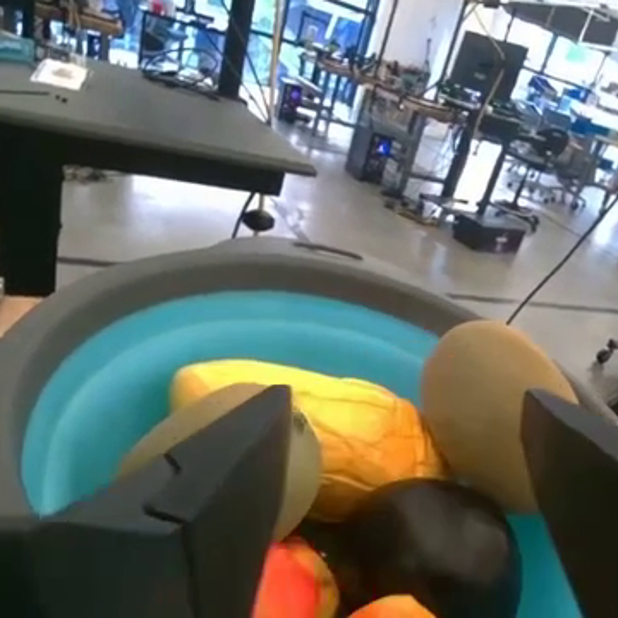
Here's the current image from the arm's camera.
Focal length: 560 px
If the photo were flipped upside down, which of the dark ball or the yellow oblong fruit at <333, 421> would end up nearer the top edge?

the dark ball

Would a person facing the camera need to reach to their right to get the dark ball?

no

